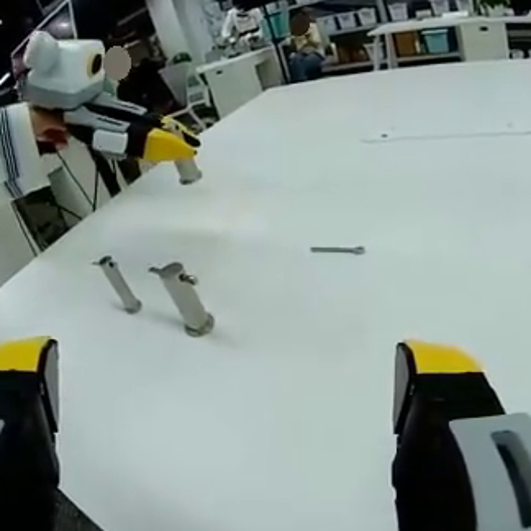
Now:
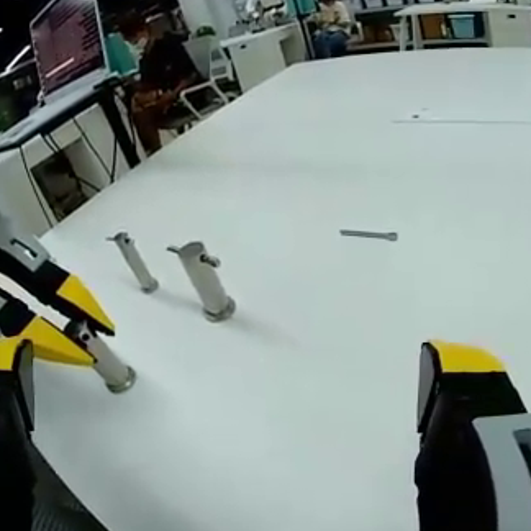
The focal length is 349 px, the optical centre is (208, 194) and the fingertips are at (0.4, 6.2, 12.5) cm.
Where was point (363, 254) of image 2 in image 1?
[334, 268]
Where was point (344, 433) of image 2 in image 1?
[321, 436]
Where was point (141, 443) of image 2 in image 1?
[129, 453]
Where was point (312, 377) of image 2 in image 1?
[288, 384]
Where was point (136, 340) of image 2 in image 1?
[121, 358]
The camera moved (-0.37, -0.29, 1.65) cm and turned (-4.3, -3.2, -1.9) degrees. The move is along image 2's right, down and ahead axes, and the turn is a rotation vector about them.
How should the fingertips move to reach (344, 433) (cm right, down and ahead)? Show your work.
Match in image 1: (321, 436)
Lens distortion: too large to triangulate
Depth by eye ≈ 14.5 cm
Right of the camera ≈ 7.4 cm
Down from the camera ≈ 13.0 cm
Offset = (right, down, depth) - fingertips = (7.4, 13.0, 14.5) - (0.4, 6.2, 12.5) = (7.0, 6.8, 2.0) cm
Between the fingers? no
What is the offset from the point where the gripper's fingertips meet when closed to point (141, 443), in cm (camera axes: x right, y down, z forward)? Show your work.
Match in image 1: (129, 453)
Lens distortion: too large to triangulate
Depth by eye ≈ 17.7 cm
Right of the camera ≈ -4.3 cm
Down from the camera ≈ 15.9 cm
Offset = (right, down, depth) - fingertips = (-4.3, 15.9, 17.7) - (0.4, 6.2, 12.5) = (-4.7, 9.7, 5.2) cm
Between the fingers? no
